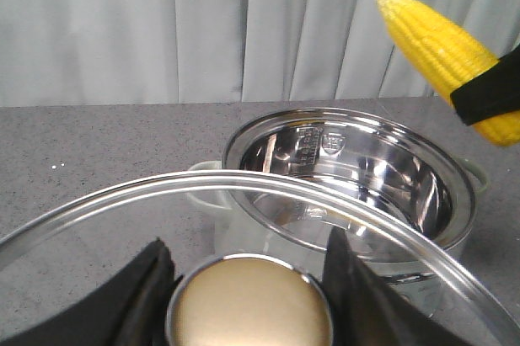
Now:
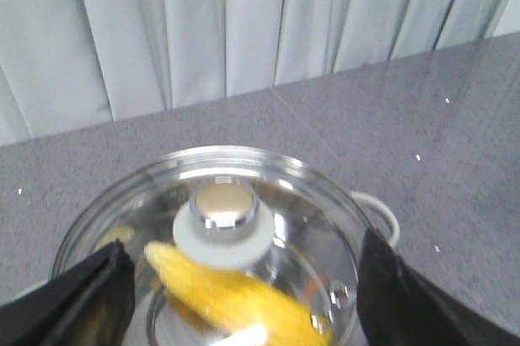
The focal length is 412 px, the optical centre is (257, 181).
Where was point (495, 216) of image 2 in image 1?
out of view
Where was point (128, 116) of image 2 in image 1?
[253, 101]
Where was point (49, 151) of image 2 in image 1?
[191, 114]
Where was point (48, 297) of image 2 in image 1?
on the gripper
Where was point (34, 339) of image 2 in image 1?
on the gripper
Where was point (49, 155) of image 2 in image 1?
[191, 116]
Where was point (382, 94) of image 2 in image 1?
hidden
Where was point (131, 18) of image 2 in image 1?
[278, 19]
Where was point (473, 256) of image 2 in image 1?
out of view
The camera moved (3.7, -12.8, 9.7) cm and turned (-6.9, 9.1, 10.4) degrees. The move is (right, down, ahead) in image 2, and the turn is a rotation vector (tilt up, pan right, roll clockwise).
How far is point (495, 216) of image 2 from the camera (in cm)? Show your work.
Match in image 1: out of view, so can't triangulate
Depth by eye ≈ 52.8 cm
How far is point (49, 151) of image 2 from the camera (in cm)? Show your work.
Match in image 1: (191, 114)
Lens distortion: small
With the camera's turn undone = (191, 114) rotated by (6.9, -9.1, -10.4) degrees = (102, 78)
Parallax in y = 78 - 151 = -73 px
Pixels from centre = 78 - 181 = -103 px
Depth = (focal length × move down - pixels from centre × move ahead) / parallax = (412 × (-12.8) - (-103) × 9.7) / (-73) = (-5273.6 - (-999.1)) / (-73) = -4274.5 / (-73) = 58.6 cm
